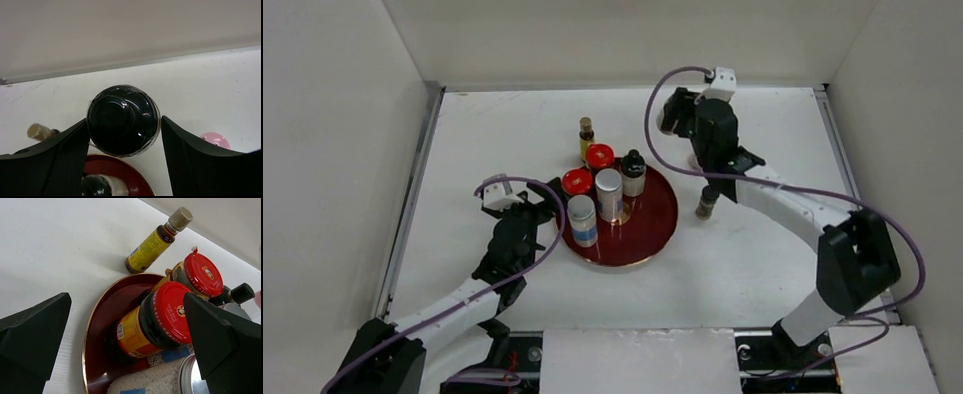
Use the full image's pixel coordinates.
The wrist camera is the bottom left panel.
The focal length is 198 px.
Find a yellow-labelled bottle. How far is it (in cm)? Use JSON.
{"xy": [151, 247], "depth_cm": 33.1}
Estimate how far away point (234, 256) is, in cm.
69.4
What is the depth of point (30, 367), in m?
0.094
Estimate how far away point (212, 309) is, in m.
0.105
